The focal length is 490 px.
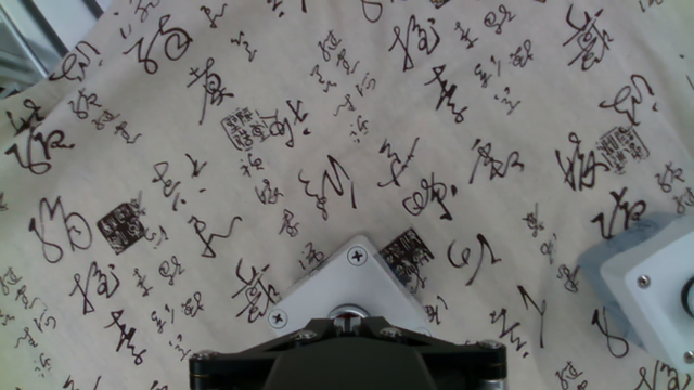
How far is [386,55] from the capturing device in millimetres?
359

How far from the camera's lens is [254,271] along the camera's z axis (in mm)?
372

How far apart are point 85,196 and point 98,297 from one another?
0.078 meters

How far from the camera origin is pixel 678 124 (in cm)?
35.3

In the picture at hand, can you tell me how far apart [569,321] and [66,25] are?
43.6 cm

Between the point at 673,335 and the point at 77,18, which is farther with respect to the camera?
the point at 77,18

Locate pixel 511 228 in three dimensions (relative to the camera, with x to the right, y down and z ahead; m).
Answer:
(0.117, 0.019, 0.360)

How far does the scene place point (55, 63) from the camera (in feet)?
1.216

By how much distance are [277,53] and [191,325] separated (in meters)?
0.216

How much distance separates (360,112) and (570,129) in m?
0.152

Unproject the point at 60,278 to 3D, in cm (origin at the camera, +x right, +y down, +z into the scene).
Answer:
(-22.5, 5.9, 38.0)

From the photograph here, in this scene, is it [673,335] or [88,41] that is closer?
[673,335]

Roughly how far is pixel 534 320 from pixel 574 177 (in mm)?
108

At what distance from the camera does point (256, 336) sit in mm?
374

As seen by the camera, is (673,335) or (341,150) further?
(341,150)

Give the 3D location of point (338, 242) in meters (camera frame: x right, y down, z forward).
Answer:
(-0.010, 0.030, 0.368)

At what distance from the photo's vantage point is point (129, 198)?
0.376 metres

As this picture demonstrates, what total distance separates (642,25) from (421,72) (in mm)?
160

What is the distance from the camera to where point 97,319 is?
0.380 m

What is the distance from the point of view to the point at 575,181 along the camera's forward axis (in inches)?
14.04

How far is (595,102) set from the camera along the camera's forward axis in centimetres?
35.3
